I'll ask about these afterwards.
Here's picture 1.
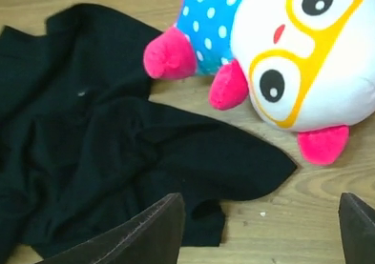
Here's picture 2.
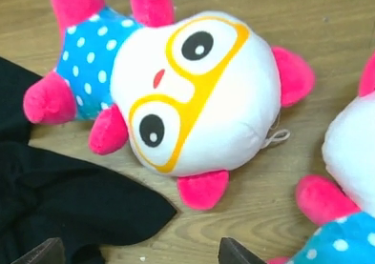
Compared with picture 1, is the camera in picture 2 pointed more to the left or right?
Right.
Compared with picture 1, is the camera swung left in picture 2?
No.
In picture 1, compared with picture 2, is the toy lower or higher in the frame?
Higher.
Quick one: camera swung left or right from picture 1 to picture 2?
Right.
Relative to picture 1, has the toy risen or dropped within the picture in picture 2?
Dropped.
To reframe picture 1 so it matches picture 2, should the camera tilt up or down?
Up.
